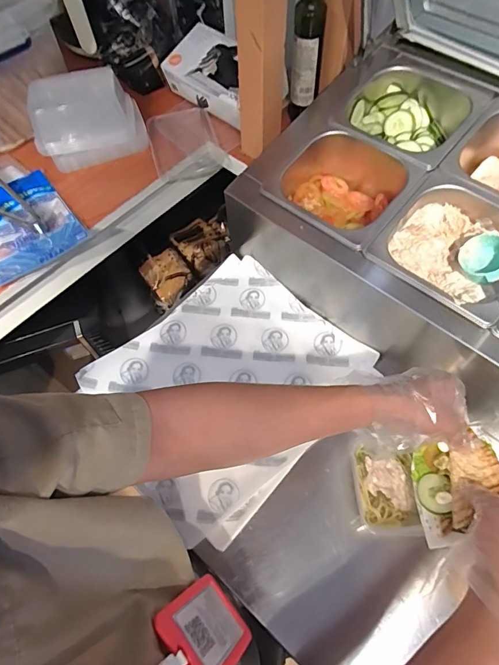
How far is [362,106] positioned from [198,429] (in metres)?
0.569

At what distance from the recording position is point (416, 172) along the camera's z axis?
560 millimetres

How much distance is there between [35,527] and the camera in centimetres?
22.3

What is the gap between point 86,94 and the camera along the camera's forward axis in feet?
2.264

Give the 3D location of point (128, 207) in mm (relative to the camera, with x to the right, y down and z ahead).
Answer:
(-212, -217, 714)

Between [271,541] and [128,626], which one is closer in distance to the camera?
[128,626]

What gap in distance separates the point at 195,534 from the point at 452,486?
310 mm

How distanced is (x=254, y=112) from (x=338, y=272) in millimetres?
299

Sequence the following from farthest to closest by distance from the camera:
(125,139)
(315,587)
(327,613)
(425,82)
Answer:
(125,139), (425,82), (327,613), (315,587)

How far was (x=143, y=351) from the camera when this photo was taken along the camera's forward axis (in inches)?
24.90

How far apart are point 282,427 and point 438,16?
0.653 m

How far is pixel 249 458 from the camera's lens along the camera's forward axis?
371 mm

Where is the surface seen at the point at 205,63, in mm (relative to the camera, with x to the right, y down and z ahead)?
(-81, -484, 756)

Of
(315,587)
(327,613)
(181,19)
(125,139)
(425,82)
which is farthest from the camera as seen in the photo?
(181,19)

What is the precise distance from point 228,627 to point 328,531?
200 mm

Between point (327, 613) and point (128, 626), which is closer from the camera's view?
point (128, 626)

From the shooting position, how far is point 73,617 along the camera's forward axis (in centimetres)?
24.6

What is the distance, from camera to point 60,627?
0.760ft

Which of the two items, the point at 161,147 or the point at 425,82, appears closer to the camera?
the point at 425,82

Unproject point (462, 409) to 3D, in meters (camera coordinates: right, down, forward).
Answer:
(0.244, 0.090, 0.468)

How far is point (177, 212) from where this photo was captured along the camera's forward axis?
105.7 cm

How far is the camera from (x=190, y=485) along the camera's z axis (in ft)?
1.748

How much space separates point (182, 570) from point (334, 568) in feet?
0.714
